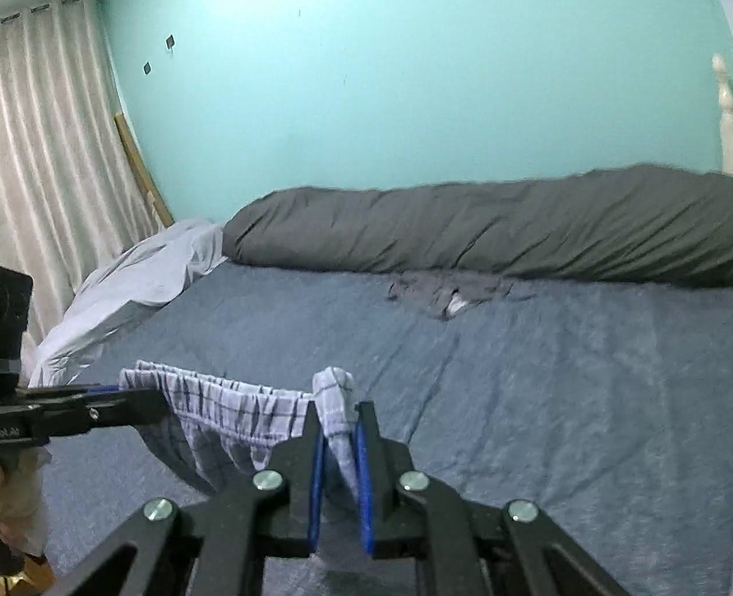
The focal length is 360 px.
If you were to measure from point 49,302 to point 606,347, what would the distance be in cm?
214.3

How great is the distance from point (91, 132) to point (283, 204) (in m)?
1.46

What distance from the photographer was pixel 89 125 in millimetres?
1407

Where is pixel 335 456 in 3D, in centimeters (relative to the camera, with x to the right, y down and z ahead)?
(-0.9, 4.6, 9.7)

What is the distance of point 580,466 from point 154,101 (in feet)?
7.38

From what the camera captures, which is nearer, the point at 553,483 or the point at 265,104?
the point at 553,483

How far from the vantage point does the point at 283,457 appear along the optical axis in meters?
0.08

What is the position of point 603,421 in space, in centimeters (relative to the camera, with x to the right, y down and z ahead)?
(34.9, 17.0, 41.0)

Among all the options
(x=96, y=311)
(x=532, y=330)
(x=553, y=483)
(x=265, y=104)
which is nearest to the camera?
(x=553, y=483)

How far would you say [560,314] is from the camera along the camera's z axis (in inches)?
25.33

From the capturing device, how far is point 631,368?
0.47 m

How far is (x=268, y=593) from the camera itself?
305mm

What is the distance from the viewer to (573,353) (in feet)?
1.79

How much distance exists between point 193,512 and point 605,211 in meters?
0.86

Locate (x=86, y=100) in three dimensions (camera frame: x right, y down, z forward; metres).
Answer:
(-1.611, -1.227, 1.356)

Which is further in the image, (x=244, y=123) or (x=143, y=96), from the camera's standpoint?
(x=143, y=96)

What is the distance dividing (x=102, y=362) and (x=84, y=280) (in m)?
0.85

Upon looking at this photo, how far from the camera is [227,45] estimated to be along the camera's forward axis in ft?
3.75

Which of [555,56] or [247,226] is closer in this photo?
[555,56]

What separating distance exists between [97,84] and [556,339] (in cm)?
256.0

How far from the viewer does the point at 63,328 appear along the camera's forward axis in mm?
949

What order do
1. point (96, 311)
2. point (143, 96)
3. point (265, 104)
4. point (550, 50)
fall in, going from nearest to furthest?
1. point (550, 50)
2. point (96, 311)
3. point (265, 104)
4. point (143, 96)

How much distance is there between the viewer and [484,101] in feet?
2.95
